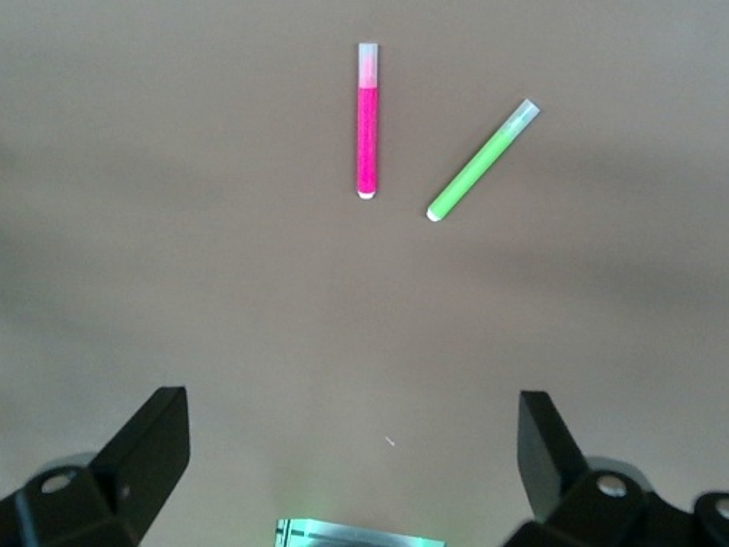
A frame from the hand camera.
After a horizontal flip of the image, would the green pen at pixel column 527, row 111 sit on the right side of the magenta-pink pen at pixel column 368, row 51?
no
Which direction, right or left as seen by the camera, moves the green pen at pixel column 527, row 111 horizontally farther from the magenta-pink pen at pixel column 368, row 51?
right
